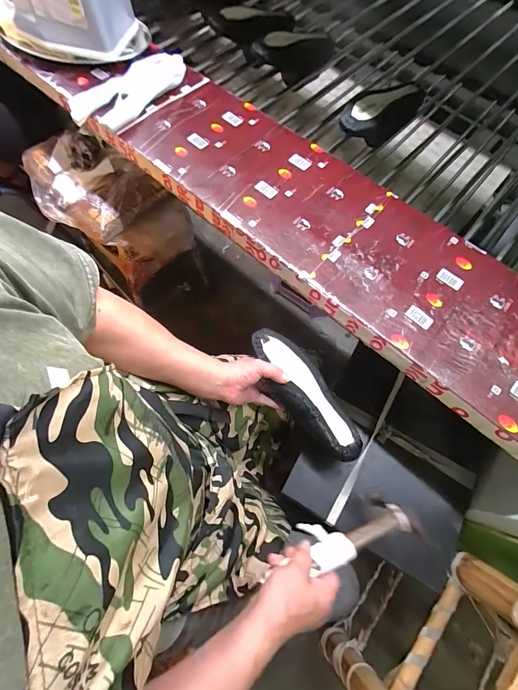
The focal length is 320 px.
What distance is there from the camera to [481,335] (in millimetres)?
471

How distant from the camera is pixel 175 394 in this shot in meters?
0.52

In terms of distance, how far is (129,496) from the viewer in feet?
0.84

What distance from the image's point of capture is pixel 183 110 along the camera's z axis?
65.3 centimetres

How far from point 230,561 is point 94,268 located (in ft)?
1.46

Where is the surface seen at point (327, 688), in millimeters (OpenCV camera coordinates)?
(187, 938, 862)

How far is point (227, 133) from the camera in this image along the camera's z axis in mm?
622

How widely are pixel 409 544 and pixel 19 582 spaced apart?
57.2 centimetres

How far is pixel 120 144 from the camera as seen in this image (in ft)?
2.05

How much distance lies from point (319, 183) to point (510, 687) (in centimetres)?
76.4

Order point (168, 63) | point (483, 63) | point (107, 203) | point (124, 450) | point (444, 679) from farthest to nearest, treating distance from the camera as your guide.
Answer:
point (483, 63) > point (444, 679) > point (107, 203) > point (168, 63) > point (124, 450)

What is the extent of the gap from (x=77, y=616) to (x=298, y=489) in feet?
1.48

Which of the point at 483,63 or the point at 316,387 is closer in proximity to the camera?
the point at 316,387

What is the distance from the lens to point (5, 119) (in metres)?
0.88

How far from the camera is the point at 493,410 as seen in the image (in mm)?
433

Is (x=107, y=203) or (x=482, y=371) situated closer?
(x=482, y=371)

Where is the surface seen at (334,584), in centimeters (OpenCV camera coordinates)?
(9.6, 30.5, 40.3)

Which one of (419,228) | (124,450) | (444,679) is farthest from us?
(444,679)

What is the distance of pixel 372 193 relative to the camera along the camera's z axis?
1.872 feet

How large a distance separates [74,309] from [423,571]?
2.151ft

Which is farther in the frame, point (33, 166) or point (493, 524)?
point (33, 166)

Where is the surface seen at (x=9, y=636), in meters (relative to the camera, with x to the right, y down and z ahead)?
(-0.124, 0.146, 0.158)

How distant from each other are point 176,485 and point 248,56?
3.409 ft
